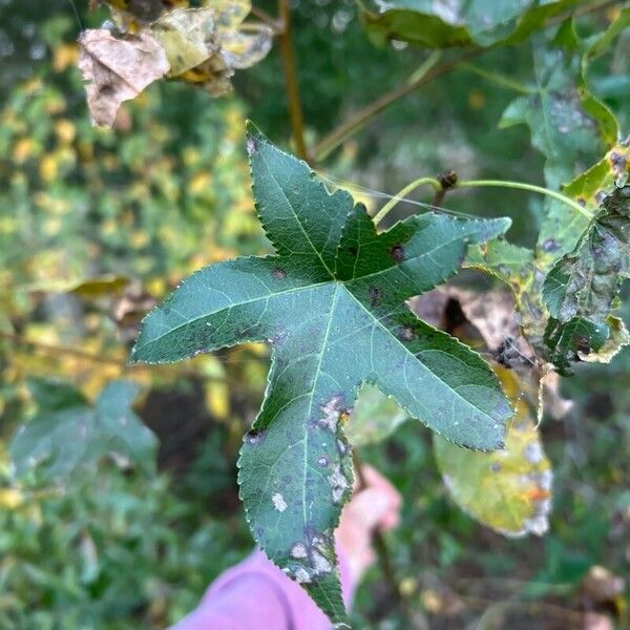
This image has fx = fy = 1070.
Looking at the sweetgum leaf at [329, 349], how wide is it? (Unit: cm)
around 10.8 centimetres
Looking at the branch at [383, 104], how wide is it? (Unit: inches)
around 0.2 inches
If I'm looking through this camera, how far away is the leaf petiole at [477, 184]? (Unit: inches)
around 14.0 inches
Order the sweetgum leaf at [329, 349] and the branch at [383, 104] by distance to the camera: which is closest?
the sweetgum leaf
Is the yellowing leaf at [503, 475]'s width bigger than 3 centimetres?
yep
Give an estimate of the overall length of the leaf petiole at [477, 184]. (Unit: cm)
around 6.5 centimetres
